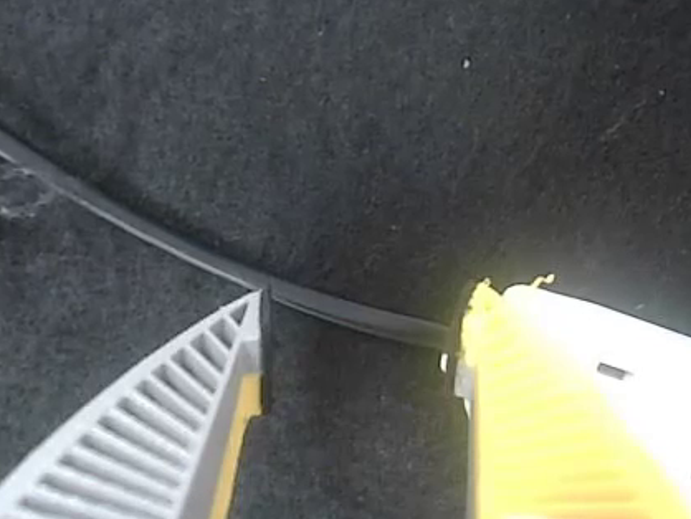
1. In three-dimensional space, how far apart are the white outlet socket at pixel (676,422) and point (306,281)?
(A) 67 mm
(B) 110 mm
(A) 67 mm
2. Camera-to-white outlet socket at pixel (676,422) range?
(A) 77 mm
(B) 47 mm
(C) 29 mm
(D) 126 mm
(D) 126 mm
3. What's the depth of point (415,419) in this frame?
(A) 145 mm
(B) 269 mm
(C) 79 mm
(A) 145 mm
